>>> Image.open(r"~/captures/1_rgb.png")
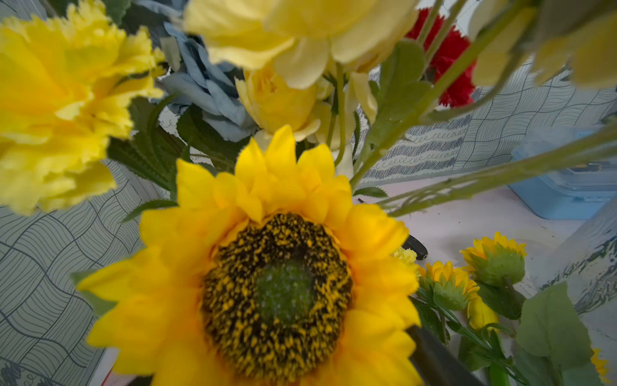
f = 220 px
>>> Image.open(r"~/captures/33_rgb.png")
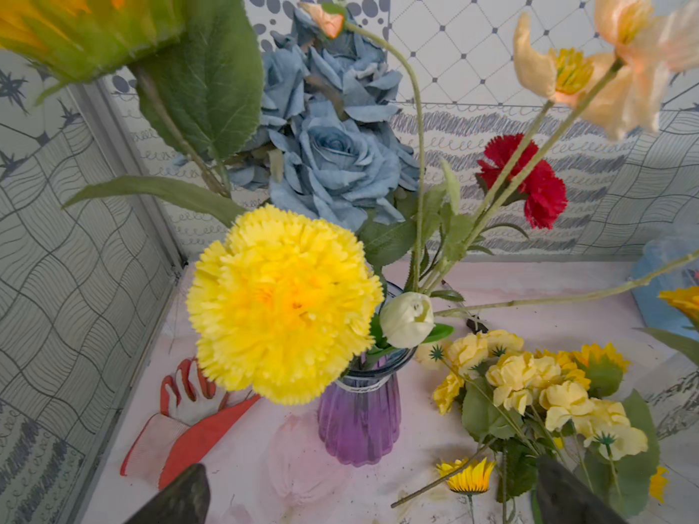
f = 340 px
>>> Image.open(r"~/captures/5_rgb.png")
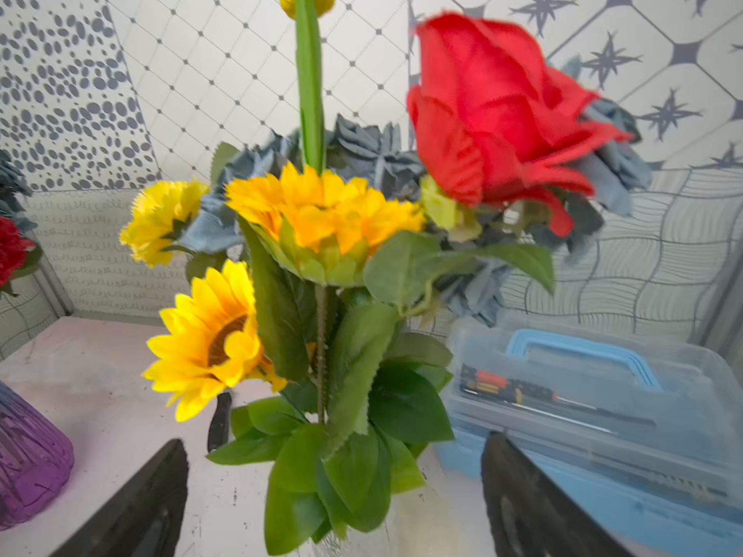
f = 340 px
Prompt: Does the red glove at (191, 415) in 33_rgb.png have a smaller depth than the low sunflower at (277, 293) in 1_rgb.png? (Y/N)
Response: N.

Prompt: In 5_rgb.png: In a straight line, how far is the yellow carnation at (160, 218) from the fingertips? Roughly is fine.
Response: 20 centimeters.

